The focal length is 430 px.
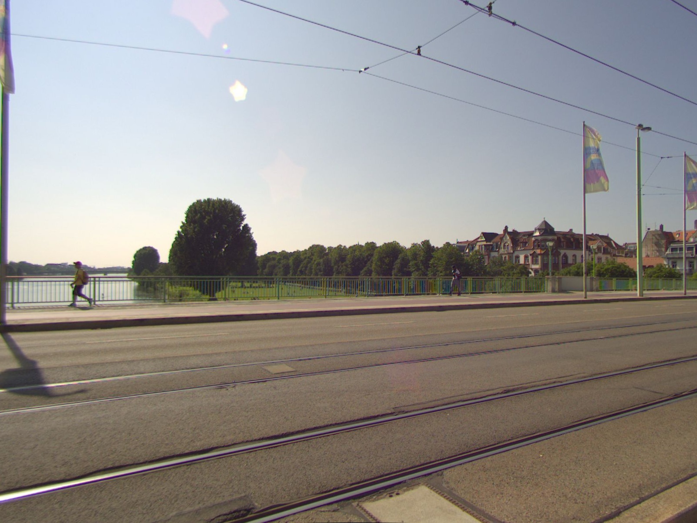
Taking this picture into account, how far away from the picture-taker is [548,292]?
25397 mm

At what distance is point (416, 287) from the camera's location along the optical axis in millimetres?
24519

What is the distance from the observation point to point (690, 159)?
30.2m

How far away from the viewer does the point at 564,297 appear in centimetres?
2290

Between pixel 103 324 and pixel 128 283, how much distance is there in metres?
5.99

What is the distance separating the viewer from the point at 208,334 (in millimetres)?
9508

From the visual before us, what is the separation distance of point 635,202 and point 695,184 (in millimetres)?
6612

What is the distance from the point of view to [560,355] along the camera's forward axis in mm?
6834

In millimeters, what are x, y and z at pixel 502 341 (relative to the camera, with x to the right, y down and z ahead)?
(3022, 1502, 8363)

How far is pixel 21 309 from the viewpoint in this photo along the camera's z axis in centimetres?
1359

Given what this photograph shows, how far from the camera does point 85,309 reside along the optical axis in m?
14.0

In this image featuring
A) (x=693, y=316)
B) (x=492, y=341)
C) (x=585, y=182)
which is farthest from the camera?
(x=585, y=182)

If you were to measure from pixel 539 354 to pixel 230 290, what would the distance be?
15.0 m

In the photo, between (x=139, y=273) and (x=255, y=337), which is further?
(x=139, y=273)

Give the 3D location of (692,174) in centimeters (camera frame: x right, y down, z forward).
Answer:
(2459, -598, 3013)

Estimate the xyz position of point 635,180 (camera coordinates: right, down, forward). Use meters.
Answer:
(18.84, -5.09, 27.72)

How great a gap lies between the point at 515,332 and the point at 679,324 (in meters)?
4.98

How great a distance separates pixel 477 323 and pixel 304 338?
516 cm

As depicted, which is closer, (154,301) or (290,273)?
(154,301)

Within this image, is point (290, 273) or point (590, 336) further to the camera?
point (290, 273)

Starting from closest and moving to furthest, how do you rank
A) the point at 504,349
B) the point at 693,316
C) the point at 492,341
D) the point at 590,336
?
the point at 504,349 < the point at 492,341 < the point at 590,336 < the point at 693,316

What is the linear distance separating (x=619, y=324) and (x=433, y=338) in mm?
5804

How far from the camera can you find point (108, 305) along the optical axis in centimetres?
1507
